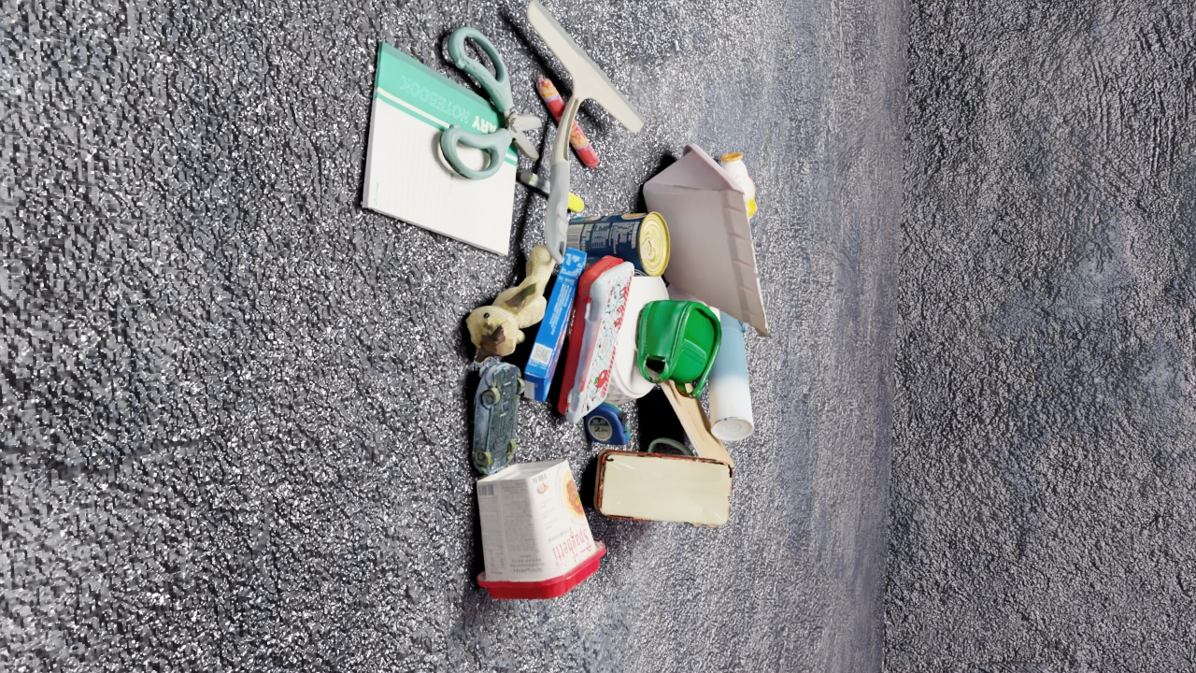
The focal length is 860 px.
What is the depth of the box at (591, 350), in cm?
99.3
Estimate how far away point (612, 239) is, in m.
0.98
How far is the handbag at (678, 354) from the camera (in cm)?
114.0
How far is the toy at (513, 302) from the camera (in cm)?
90.3
